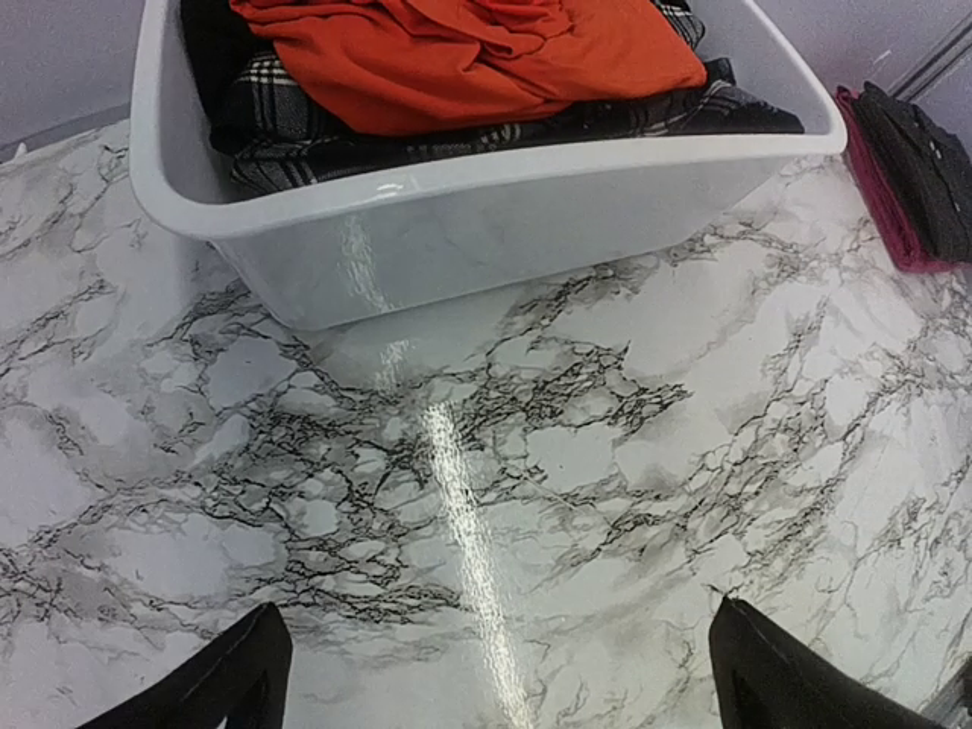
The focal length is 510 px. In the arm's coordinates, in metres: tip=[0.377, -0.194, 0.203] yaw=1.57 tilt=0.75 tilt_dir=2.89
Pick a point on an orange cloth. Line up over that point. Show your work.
Orange cloth: at (400, 67)
Spot straight below the gripper: (427, 566)
Offset right in the image ≈ -0.029 m
Offset up in the image ≈ 0.194 m
Image right, in the arm's axes = (cos(yaw), sin(yaw)) = (cos(1.57), sin(1.57)) = (0.001, 1.000)
Image up, in the arm's axes = (-sin(yaw), cos(yaw)) = (-1.000, 0.001)
Move = offset right × image right + offset up × image up = -0.029 × (0.001, 1.000) + 0.194 × (-1.000, 0.001) = (-0.194, -0.029) m
Target = tip + move = (0.377, -0.194) + (-0.194, -0.029) = (0.183, -0.223) m
Length of the move = √((-0.194)² + (-0.029)²) = 0.196 m
Lined up already (within 0.02 m)? 0.196 ≥ 0.02, so no
